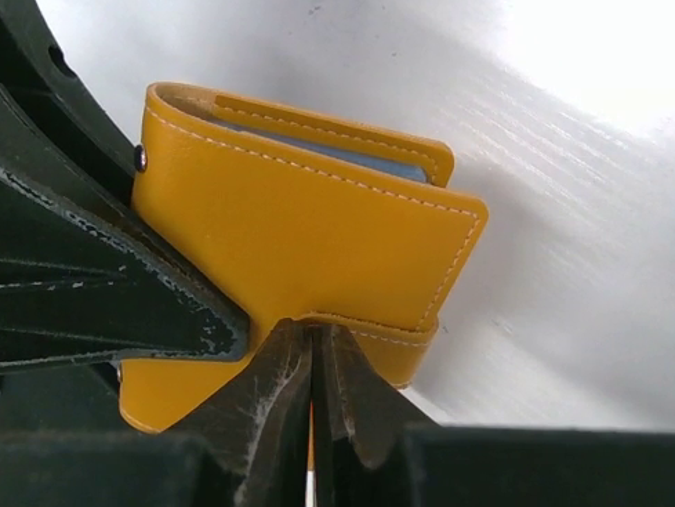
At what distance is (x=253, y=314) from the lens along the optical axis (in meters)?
0.149

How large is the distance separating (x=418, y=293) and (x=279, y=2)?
139 millimetres

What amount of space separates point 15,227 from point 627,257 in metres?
0.164

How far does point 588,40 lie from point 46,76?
146 mm

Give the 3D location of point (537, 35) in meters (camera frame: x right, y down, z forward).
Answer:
(0.060, -0.065, 0.180)

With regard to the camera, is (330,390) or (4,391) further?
(4,391)

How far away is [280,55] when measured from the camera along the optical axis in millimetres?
228

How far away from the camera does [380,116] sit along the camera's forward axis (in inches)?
8.29

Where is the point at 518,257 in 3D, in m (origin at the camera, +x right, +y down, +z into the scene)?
(0.058, 0.001, 0.194)

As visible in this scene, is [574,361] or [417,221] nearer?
[417,221]

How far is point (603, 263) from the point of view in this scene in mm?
181

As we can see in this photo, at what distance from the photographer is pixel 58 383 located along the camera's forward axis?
0.343m

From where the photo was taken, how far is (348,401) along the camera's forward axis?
92mm

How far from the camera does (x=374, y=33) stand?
8.14 inches

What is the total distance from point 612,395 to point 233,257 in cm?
12.7

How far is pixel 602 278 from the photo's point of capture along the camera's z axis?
18.2 cm

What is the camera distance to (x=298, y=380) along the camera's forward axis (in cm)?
10.6

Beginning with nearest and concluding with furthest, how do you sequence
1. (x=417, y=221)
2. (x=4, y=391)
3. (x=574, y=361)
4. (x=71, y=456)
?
(x=71, y=456)
(x=417, y=221)
(x=574, y=361)
(x=4, y=391)

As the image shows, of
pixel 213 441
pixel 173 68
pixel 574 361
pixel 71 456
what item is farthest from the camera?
pixel 173 68

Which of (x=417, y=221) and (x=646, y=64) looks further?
(x=646, y=64)

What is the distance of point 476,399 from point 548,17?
4.97 inches

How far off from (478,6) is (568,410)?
132 mm

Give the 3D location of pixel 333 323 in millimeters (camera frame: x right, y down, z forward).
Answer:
(-1, 17, 142)
